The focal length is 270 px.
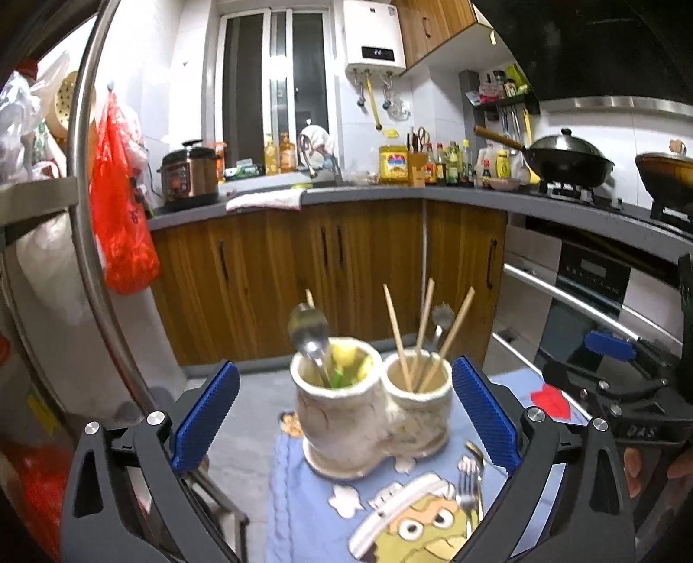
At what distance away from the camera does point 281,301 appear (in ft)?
3.558

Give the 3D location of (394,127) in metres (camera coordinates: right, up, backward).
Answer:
(0.292, 0.982, -1.421)

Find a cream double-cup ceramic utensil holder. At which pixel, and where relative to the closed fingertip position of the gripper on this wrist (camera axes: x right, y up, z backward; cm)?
(373,416), offset (2.4, -8.6, -9.6)

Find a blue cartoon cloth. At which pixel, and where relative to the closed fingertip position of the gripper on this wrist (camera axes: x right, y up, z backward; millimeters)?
[329, 511], offset (-19, -212, -84)

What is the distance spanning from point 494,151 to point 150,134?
1750 mm

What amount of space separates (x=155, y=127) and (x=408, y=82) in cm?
149.8

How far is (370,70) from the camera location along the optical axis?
1207mm

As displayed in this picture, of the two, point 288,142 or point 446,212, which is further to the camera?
point 288,142

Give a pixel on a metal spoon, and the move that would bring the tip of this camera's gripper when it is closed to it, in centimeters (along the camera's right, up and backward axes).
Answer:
(309, 336), offset (-3.6, -1.3, -11.9)

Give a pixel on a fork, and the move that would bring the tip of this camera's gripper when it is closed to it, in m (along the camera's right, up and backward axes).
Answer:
(470, 490), offset (0.144, -0.203, -0.088)

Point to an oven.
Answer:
(589, 295)

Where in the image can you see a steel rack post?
(82, 225)

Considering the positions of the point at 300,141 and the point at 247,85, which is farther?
the point at 247,85

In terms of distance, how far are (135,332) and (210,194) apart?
25.86 inches

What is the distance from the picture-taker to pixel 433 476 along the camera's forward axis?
0.817 ft

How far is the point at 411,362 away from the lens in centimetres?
30.2

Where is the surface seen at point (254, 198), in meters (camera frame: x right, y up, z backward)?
(-0.337, 0.318, -0.892)

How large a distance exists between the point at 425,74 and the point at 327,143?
0.758 metres

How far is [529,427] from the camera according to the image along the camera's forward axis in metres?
0.060

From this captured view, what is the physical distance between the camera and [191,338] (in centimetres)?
105.1

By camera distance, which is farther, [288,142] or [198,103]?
[288,142]

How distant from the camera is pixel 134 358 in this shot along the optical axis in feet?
2.348

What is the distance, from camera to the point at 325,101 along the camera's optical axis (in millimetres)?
1462
